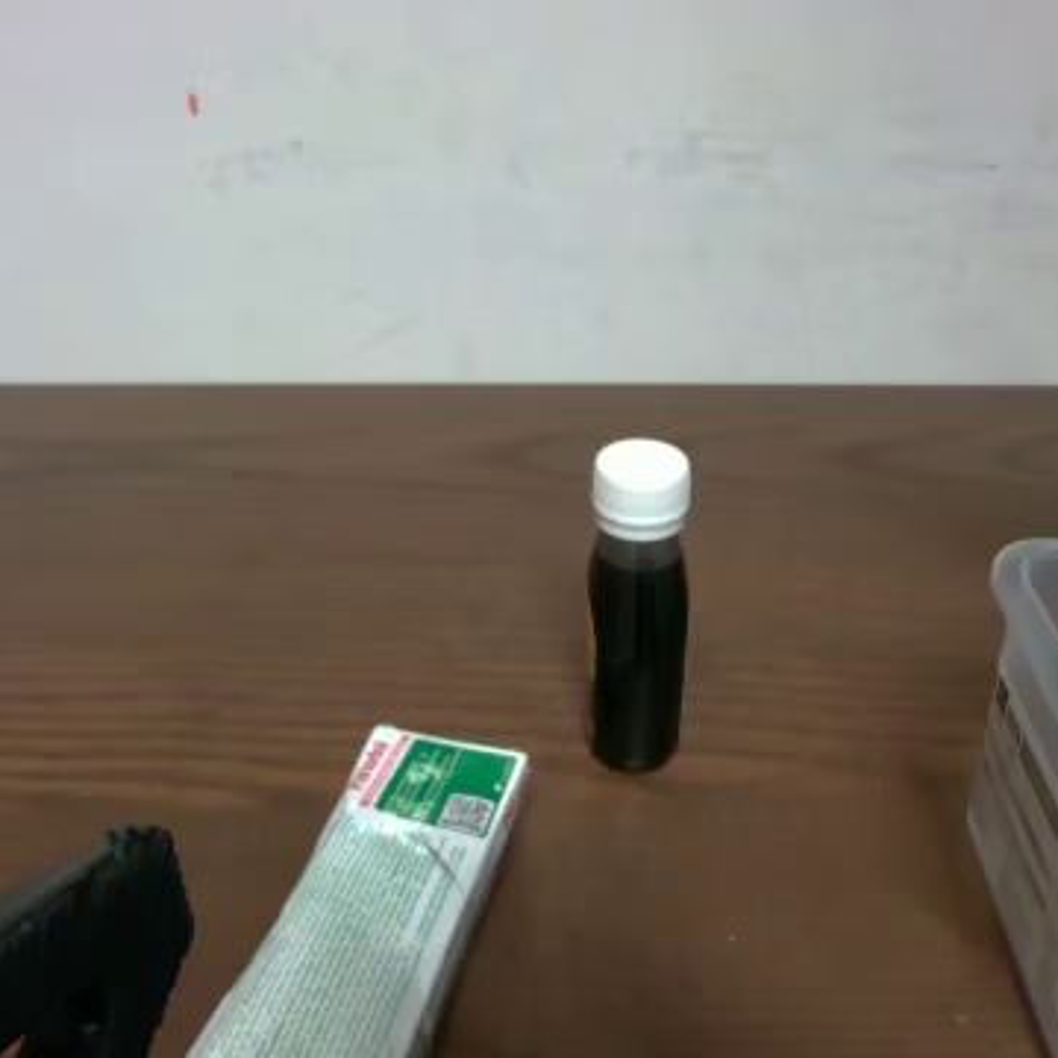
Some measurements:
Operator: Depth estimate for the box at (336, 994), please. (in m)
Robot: Approximately 0.229 meters
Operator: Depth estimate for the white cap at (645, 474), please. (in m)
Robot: Approximately 0.287 meters
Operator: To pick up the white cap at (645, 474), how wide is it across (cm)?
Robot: Approximately 2.8 centimeters
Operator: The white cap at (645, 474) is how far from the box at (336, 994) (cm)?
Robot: Approximately 16.0 centimeters
